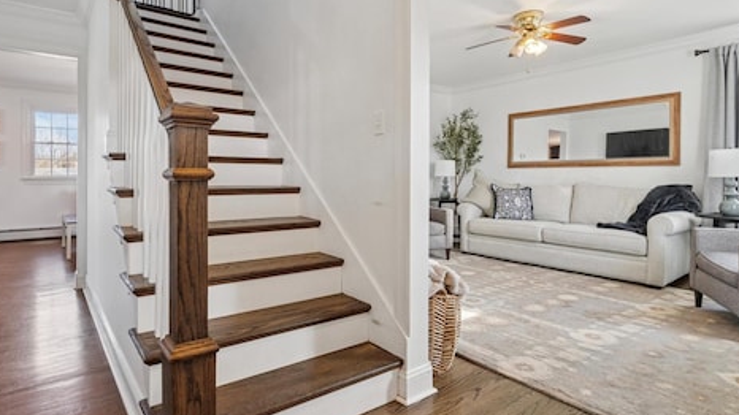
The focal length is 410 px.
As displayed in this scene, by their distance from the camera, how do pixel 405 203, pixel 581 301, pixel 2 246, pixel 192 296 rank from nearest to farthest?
pixel 192 296 → pixel 405 203 → pixel 581 301 → pixel 2 246

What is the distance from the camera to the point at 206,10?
403cm

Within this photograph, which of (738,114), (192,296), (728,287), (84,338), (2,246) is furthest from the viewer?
(2,246)

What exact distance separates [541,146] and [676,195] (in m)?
1.74

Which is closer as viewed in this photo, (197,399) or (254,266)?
(197,399)

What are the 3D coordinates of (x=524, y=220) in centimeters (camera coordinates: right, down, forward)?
(185, 14, 520)

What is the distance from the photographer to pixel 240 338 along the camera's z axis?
5.18 feet

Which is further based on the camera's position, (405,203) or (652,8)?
(652,8)

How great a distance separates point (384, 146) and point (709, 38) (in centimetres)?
453

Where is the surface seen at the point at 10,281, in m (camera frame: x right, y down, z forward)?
(-3.39, 0.69, 3.57)

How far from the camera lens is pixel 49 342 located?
2311 mm

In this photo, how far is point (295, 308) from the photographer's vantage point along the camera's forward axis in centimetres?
193

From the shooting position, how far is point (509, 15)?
3826 mm

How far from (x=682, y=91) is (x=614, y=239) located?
1955 mm

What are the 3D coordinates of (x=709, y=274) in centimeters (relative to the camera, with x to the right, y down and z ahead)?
(237, 46, 316)

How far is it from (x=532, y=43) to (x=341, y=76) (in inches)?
94.9

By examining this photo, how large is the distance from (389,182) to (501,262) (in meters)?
3.46

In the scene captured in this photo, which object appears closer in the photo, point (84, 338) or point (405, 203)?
point (405, 203)

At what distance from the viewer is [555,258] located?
459cm

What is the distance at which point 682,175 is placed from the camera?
4762mm

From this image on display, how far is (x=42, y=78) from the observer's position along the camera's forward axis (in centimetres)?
519

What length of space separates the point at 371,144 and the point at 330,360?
39.4 inches

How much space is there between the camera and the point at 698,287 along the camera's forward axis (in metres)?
3.34
